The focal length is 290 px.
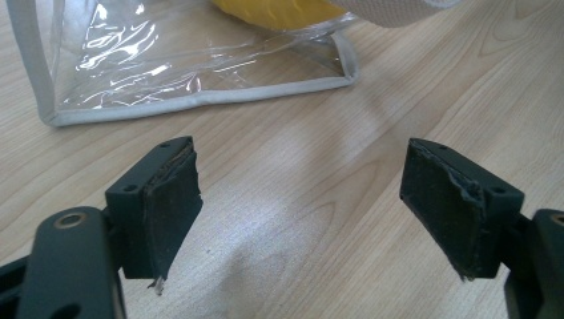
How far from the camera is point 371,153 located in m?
0.18

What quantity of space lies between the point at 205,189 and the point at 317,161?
6.7 centimetres

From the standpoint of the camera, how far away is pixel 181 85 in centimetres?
20.1

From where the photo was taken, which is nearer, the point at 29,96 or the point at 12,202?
the point at 12,202

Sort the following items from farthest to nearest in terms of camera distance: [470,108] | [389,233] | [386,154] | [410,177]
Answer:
[470,108]
[386,154]
[389,233]
[410,177]

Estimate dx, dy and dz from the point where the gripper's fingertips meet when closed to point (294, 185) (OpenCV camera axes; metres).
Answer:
(0.002, 0.019, 0.058)

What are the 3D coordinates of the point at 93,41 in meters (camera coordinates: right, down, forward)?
(-0.145, -0.091, 0.221)

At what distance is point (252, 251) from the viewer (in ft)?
0.48

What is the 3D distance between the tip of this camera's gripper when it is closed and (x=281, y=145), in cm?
7.2

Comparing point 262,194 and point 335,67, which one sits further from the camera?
point 335,67

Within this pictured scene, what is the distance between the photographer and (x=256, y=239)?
0.15 m

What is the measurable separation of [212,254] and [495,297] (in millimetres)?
138

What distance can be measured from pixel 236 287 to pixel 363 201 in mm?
81

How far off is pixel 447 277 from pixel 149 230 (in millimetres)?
139

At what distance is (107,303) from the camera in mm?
48

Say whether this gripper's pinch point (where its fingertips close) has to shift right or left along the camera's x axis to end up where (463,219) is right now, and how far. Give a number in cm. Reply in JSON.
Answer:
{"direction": "right", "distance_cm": 4.3}

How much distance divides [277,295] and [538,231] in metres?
0.10

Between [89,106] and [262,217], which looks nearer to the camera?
[262,217]

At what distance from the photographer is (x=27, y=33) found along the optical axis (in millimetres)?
143

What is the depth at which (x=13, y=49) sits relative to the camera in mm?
219

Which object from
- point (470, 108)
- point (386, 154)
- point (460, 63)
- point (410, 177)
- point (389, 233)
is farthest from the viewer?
point (460, 63)

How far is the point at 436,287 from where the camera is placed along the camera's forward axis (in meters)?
0.14

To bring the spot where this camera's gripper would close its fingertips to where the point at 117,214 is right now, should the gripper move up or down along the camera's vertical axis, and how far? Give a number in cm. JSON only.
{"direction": "down", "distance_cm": 1.8}

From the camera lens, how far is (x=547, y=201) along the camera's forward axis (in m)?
0.16

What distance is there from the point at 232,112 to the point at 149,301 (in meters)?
0.12

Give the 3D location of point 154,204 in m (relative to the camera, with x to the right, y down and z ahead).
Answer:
(-0.033, 0.011, 0.074)

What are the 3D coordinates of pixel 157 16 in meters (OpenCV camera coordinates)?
(-0.104, -0.120, 0.239)
